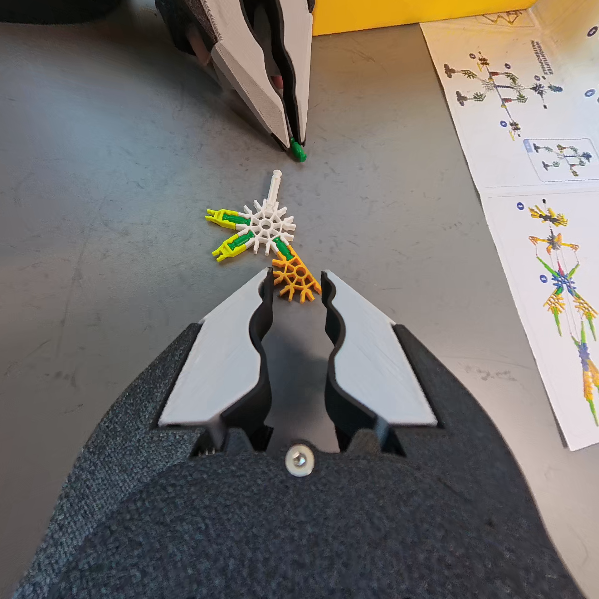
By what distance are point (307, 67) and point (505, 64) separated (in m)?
0.231

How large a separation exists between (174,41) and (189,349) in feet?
0.668

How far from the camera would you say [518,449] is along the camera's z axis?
0.157m

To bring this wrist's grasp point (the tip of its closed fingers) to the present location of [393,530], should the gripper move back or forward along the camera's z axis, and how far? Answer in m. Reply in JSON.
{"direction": "back", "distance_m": 0.110}

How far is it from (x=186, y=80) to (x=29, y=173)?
121 millimetres

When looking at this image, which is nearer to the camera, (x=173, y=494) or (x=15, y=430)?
(x=173, y=494)

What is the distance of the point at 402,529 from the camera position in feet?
0.140

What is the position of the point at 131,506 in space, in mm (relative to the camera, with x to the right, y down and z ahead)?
(-30, 37, 45)

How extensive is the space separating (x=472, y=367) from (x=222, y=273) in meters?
0.173

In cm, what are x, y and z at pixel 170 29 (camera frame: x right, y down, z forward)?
(-8.0, -16.8, 15.6)

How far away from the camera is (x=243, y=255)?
16.1 cm

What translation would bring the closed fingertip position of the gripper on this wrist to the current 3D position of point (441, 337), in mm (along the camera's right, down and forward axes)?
(95, 40, 15)

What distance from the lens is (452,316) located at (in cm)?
17.3

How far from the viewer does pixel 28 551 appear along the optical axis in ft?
0.365

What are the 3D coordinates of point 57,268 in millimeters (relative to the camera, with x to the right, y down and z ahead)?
(-136, -17, 141)

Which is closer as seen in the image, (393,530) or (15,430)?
(393,530)

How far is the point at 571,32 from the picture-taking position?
0.249 m

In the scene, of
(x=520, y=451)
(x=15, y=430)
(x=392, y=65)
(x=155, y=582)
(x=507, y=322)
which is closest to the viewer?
(x=155, y=582)

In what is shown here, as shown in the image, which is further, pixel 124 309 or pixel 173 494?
pixel 124 309

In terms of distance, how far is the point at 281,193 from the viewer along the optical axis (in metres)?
0.175

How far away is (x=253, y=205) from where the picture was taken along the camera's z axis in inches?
6.65

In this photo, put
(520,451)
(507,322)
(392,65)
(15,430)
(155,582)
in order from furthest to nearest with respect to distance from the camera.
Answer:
(392,65), (507,322), (520,451), (15,430), (155,582)

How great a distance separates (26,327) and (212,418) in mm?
141

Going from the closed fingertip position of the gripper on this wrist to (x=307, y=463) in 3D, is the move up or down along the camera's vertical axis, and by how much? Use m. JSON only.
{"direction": "down", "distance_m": 0.049}

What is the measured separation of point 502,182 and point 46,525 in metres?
0.360

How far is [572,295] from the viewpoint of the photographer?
19.3 cm

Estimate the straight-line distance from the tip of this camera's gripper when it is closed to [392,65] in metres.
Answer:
0.222
